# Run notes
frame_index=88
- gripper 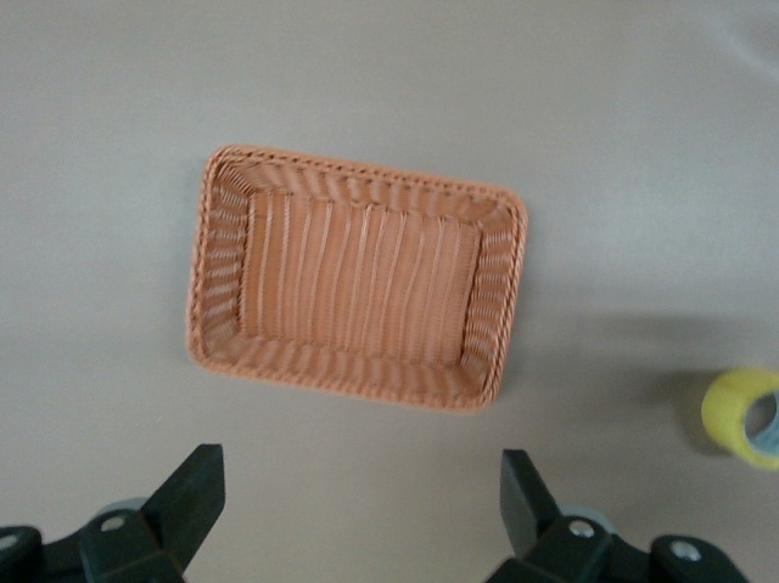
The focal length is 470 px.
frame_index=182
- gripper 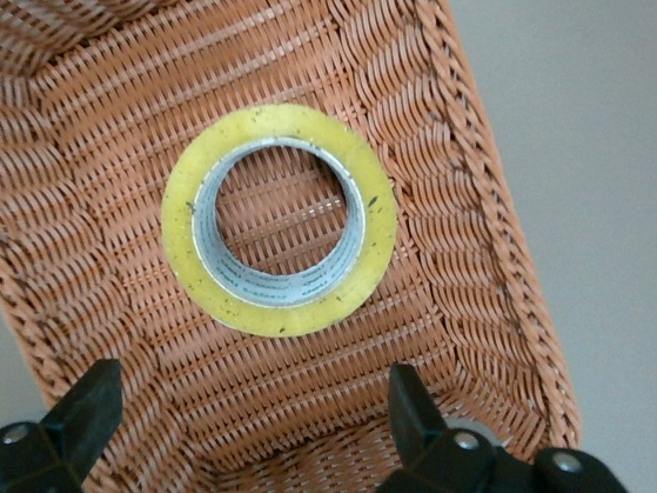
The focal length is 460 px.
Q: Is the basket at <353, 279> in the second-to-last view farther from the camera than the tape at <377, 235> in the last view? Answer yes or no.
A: Yes.
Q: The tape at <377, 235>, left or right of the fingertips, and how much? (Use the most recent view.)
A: 2.2 inches right.
